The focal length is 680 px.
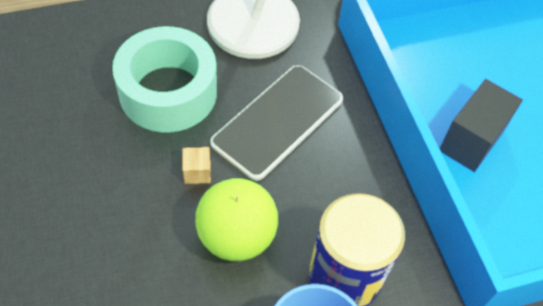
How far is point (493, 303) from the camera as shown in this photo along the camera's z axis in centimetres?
62.8

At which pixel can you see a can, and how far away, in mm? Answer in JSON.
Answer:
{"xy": [356, 246], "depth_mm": 575}

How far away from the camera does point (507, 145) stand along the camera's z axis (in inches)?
30.33

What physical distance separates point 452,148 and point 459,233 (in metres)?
0.127

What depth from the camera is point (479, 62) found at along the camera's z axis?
2.743ft

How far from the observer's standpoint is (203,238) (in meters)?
0.646

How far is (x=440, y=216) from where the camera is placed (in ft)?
2.237

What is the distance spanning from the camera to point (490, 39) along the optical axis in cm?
85.7

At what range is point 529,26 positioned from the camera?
2.862 feet

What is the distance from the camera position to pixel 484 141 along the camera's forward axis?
70.3cm

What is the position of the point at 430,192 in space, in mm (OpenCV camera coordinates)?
(163, 40, 694)

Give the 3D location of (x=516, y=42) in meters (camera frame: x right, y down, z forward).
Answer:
(0.306, -0.138, 0.856)

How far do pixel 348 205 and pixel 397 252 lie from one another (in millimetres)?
59

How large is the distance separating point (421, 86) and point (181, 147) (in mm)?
293

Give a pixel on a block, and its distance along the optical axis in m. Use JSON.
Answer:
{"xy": [197, 165], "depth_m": 0.708}
